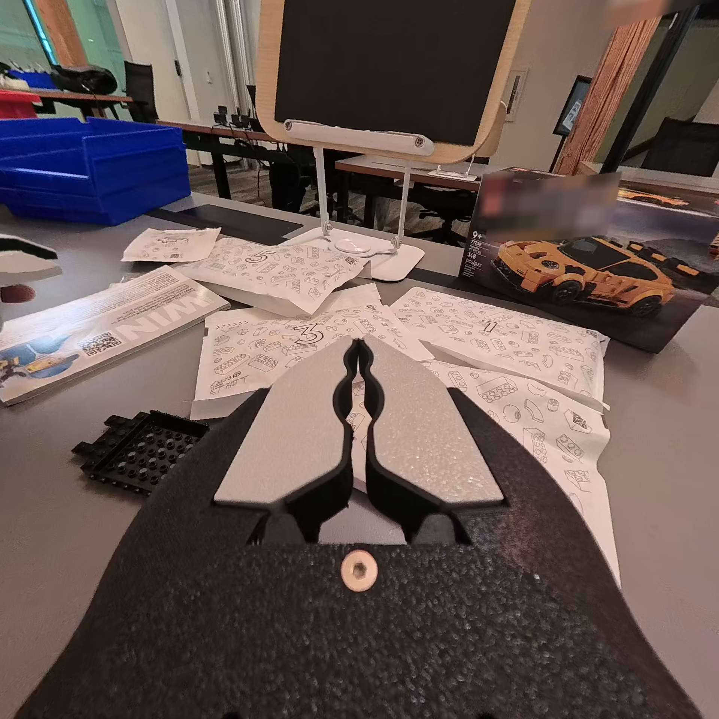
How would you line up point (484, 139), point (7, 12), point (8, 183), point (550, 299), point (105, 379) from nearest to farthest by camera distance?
point (105, 379), point (484, 139), point (550, 299), point (8, 183), point (7, 12)

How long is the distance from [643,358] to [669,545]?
0.230m

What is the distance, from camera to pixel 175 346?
0.969 ft

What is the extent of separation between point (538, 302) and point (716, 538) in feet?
0.931

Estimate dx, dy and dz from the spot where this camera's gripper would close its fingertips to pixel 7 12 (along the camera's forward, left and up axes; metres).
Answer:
(3.449, 4.195, 4.128)

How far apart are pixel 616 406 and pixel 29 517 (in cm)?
43.7

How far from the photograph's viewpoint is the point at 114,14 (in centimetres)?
390.4

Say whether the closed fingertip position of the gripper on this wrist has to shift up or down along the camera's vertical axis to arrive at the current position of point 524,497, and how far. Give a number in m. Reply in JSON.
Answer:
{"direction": "down", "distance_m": 0.038}

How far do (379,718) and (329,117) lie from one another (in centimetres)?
52.5

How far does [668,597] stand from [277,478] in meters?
0.234

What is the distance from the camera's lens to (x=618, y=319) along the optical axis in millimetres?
348

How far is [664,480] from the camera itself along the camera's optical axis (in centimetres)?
22.0

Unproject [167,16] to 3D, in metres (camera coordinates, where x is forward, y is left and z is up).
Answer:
(3.726, 2.371, 4.235)

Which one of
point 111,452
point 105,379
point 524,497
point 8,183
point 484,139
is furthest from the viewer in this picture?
point 8,183

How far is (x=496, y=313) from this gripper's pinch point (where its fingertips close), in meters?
0.273

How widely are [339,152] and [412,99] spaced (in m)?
1.656

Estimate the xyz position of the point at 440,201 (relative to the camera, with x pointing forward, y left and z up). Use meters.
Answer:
(1.625, -0.437, 0.852)

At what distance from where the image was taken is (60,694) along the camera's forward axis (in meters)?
0.041

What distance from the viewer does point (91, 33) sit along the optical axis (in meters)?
3.930

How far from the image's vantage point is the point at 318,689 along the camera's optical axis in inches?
1.51

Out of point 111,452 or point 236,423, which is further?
point 111,452

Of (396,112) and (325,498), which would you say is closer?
(325,498)

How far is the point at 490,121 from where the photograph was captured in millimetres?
350

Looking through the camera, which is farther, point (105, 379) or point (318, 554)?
point (105, 379)

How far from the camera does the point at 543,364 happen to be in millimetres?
274

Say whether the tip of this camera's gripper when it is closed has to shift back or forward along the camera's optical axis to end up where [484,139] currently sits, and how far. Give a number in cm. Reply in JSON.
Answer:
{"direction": "forward", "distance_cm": 21.2}

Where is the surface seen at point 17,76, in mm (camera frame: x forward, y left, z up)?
(2422, 2750, 2272)
